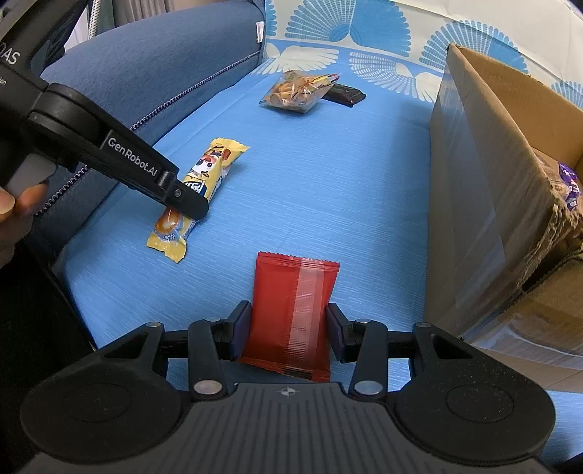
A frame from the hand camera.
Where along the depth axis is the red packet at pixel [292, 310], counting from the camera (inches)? about 5.6 inches
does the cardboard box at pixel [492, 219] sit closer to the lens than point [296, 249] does yes
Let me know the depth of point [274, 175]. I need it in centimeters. about 25.9 centimeters
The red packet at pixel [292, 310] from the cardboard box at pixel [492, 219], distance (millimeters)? about 111 millimeters
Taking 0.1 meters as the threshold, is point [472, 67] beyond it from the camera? yes
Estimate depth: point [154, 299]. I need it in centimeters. about 17.8 centimeters
